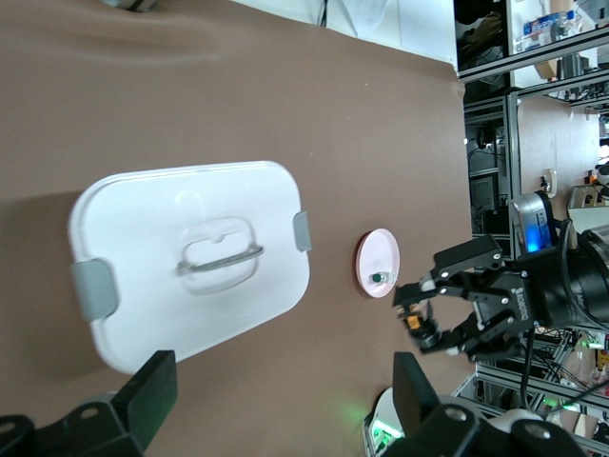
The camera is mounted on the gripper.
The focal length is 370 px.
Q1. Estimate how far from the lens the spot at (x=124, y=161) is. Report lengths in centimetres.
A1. 55.5 centimeters

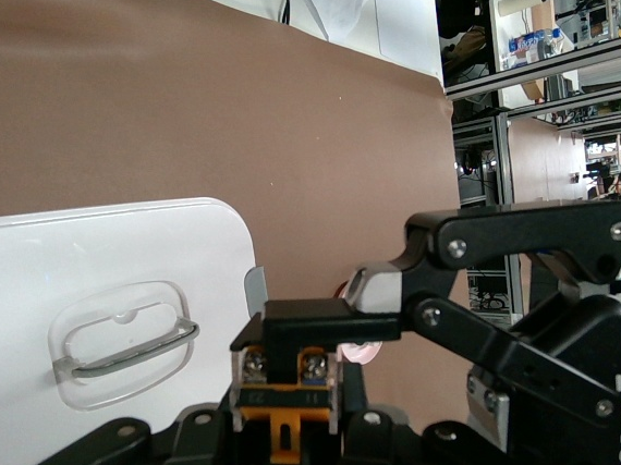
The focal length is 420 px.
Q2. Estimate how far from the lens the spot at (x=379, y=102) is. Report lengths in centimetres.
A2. 102.2 centimeters

